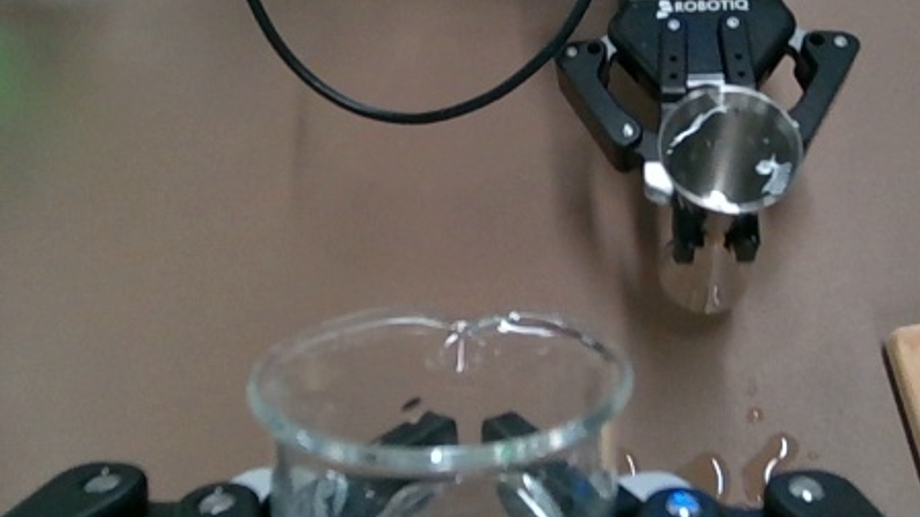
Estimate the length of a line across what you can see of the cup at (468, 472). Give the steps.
Physical span ≈ 4.6 cm
Opposite edges: (274, 472), (612, 472)
Span in pixels = 612 − 274 = 338 px
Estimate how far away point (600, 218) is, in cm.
43.7
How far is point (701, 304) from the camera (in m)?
0.36
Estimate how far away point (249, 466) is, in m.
0.41
